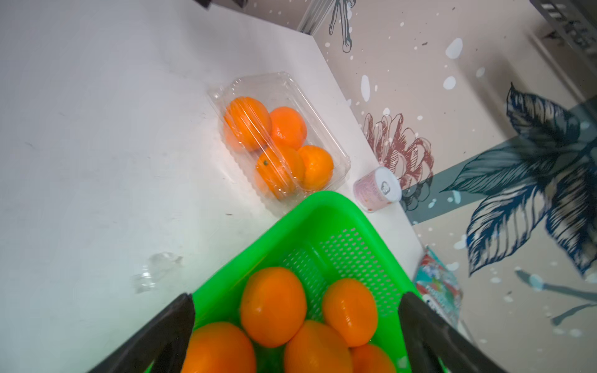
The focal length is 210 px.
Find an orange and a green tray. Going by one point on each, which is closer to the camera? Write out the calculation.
Orange: pixel (274, 301), depth ≈ 21.7 cm
Green tray: pixel (324, 241), depth ≈ 31.9 cm
Comparison: 21.7 < 31.9
Closer to the camera: orange
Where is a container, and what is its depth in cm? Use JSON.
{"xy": [378, 191], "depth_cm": 40.4}
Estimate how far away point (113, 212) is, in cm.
22.6
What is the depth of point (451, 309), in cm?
41.5
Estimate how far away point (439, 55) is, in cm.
45.3
